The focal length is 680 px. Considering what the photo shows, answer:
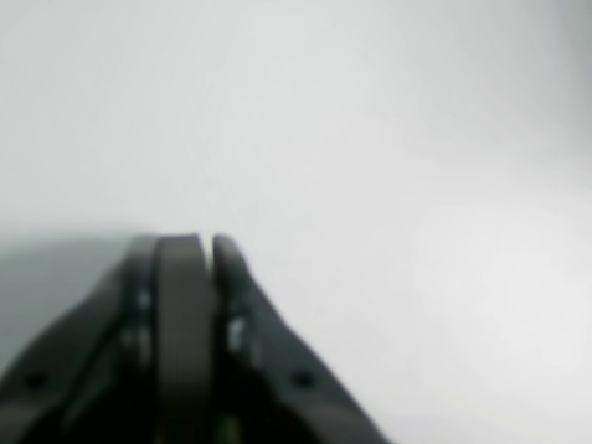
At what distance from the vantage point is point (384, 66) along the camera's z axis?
144 mm

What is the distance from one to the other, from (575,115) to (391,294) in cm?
5.2

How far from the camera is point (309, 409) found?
0.081 metres

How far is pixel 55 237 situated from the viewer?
0.420 feet

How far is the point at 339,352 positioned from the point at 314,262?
0.019 m

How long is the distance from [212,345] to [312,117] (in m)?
0.061

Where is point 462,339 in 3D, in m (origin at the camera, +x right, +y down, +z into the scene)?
(0.033, 0.024, 0.143)

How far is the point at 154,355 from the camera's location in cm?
9.5

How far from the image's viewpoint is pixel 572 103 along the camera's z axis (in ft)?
0.493

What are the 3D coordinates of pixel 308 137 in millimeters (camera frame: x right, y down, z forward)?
(2, -17, 140)

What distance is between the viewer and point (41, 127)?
5.08 inches

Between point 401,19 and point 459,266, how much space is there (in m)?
0.051

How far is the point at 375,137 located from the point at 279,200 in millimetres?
23

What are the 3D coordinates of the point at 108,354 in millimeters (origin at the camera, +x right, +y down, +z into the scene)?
(-26, 18, 89)

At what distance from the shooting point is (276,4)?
141 millimetres

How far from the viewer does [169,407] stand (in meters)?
0.092

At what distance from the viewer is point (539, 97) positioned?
149 mm
